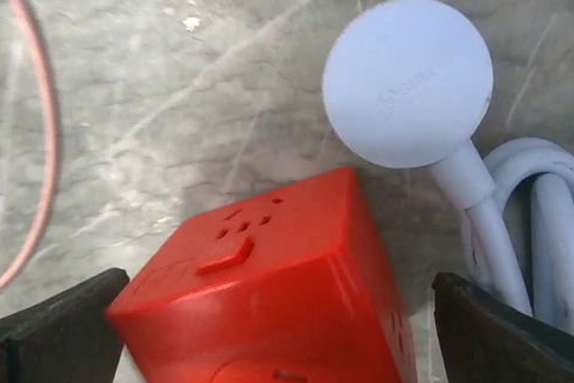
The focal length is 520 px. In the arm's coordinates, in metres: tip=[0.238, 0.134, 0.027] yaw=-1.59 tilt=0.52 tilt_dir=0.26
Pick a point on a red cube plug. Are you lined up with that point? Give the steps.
Red cube plug: pixel (260, 321)
Spot straight below the gripper: (280, 280)
Gap right in the image ≈ 0.004 m
Gap up in the image ≈ 0.011 m (measured in the arm's xy plane; from this camera angle, the point appears below the landing spot)
Image right, in the arm's axes = (cos(yaw), sin(yaw)) = (cos(-1.59), sin(-1.59)) = (-0.019, -1.000)
Image up, in the arm's axes = (-sin(yaw), cos(yaw)) = (1.000, -0.019)
Move = gap right × image right + gap up × image up = 0.004 × (-0.019, -1.000) + 0.011 × (1.000, -0.019) = (0.011, -0.004) m
New position = tip + move = (0.238, 0.134) + (0.011, -0.004) = (0.249, 0.130) m
Distance to move = √(0.011² + (-0.004)²) = 0.012 m
Lined up (within 0.02 m)? 0.012 < 0.02, so yes
